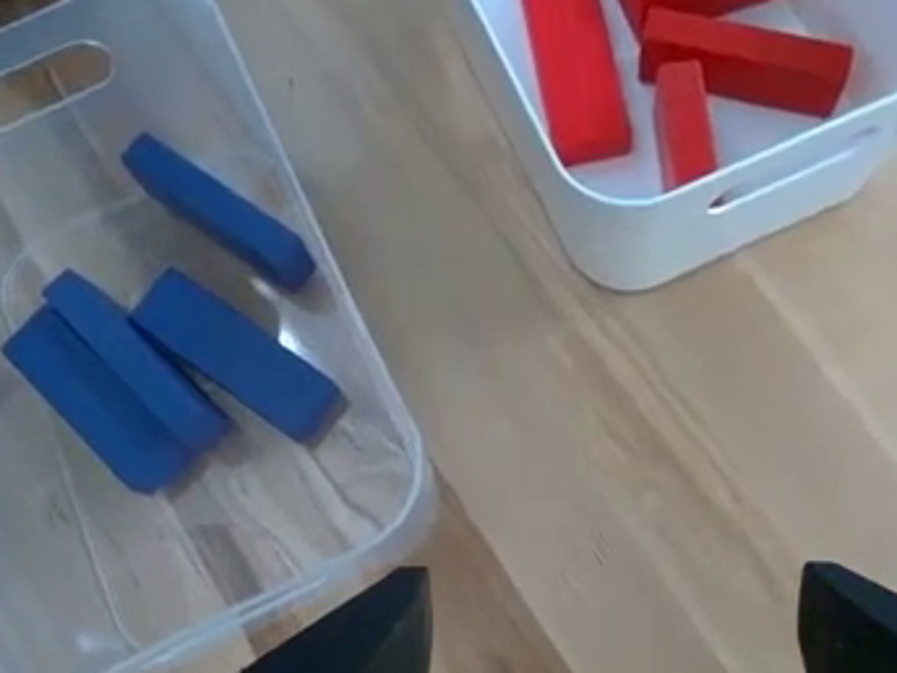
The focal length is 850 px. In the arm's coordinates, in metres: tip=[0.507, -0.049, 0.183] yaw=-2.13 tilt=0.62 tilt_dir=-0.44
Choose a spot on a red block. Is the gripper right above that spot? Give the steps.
Red block: at (770, 69)
Going straight down, the gripper lands at: (625, 648)
Offset right in the picture ≈ 0.056 m
Offset up in the picture ≈ 0.203 m
Picture right, in the arm's axes = (cos(yaw), sin(yaw)) = (cos(-2.13), sin(-2.13)) = (-0.531, -0.848)
Picture up, in the arm's axes = (-sin(yaw), cos(yaw)) = (0.848, -0.531)
Move = offset right × picture right + offset up × picture up = 0.056 × (-0.531, -0.848) + 0.203 × (0.848, -0.531) = (0.142, -0.155) m
Goal = tip + move = (0.507, -0.049) + (0.142, -0.155) = (0.649, -0.204) m
Length of the move = √(0.142² + (-0.155)²) = 0.210 m
Lined up (within 0.02 m)? 0.210 ≥ 0.02, so no
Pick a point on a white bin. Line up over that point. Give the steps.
White bin: at (642, 233)
Going straight down, the gripper lands at: (625, 648)
Offset right in the picture ≈ 0.007 m
Offset up in the picture ≈ 0.120 m
Picture right, in the arm's axes = (cos(yaw), sin(yaw)) = (cos(-2.13), sin(-2.13)) = (-0.531, -0.848)
Picture up, in the arm's axes = (-sin(yaw), cos(yaw)) = (0.848, -0.531)
Move = offset right × picture right + offset up × picture up = 0.007 × (-0.531, -0.848) + 0.120 × (0.848, -0.531) = (0.098, -0.070) m
Goal = tip + move = (0.507, -0.049) + (0.098, -0.070) = (0.605, -0.119) m
Length of the move = √(0.098² + (-0.070)²) = 0.120 m
Lined up to begin with (within 0.02 m)? 0.120 ≥ 0.02, so no
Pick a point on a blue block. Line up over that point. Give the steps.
Blue block: at (183, 189)
Going straight down, the gripper lands at: (625, 648)
Offset right in the picture ≈ -0.155 m
Offset up in the picture ≈ 0.160 m
Picture right, in the arm's axes = (cos(yaw), sin(yaw)) = (cos(-2.13), sin(-2.13)) = (-0.531, -0.848)
Picture up, in the arm's axes = (-sin(yaw), cos(yaw)) = (0.848, -0.531)
Move = offset right × picture right + offset up × picture up = -0.155 × (-0.531, -0.848) + 0.160 × (0.848, -0.531) = (0.218, 0.046) m
Goal = tip + move = (0.507, -0.049) + (0.218, 0.046) = (0.725, -0.003) m
Length of the move = √(0.218² + 0.046²) = 0.223 m
Lined up to begin with (within 0.02 m)? 0.223 ≥ 0.02, so no
